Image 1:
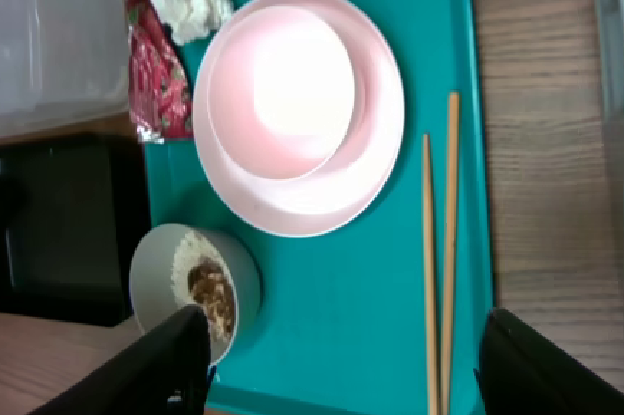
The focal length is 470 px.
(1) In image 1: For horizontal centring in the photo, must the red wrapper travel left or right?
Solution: Right
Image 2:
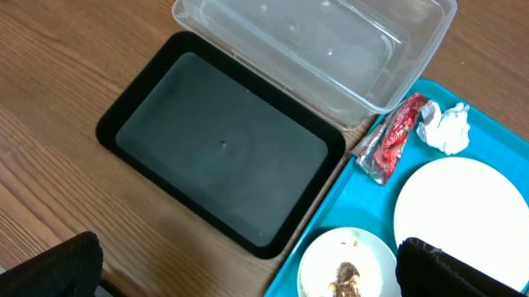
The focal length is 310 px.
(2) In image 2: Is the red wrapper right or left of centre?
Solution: Right
